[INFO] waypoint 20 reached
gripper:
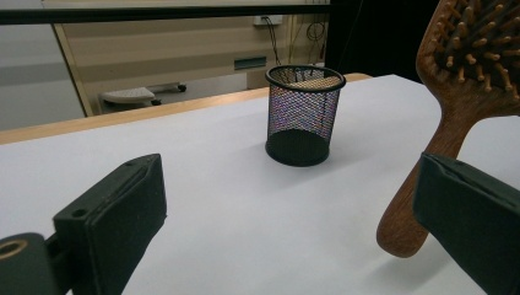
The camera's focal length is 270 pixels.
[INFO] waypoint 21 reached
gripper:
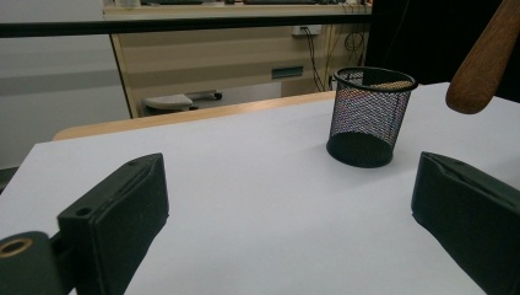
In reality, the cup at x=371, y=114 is 8cm wide.
